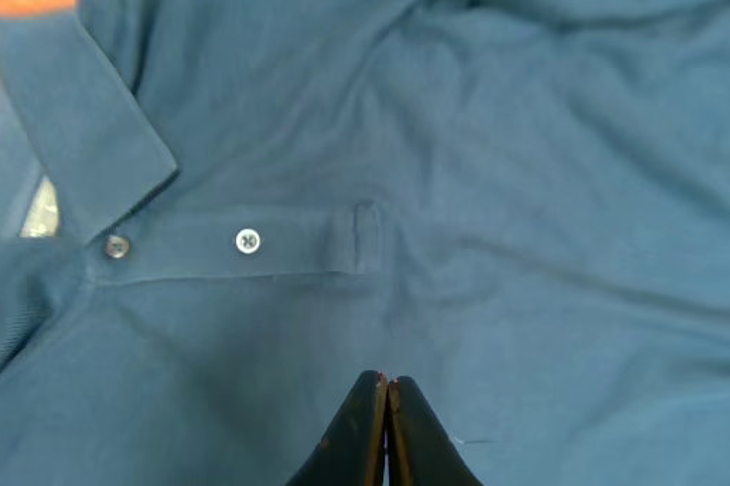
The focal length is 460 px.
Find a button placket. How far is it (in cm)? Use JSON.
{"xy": [249, 242], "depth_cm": 23.5}
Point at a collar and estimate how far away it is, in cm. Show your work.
Location: (85, 106)
Endpoints: (2, 18), (131, 209)
Size in pixels = √((131 - 2)² + (209 - 18)²) = 230 px
Physical size ≈ 11.8 cm
Depth = focal length × physical size / size in pixels = 460 × 11.8 / 230 = 23.6 cm
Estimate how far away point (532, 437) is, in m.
0.24
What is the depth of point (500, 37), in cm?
26.8
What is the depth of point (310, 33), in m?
0.25
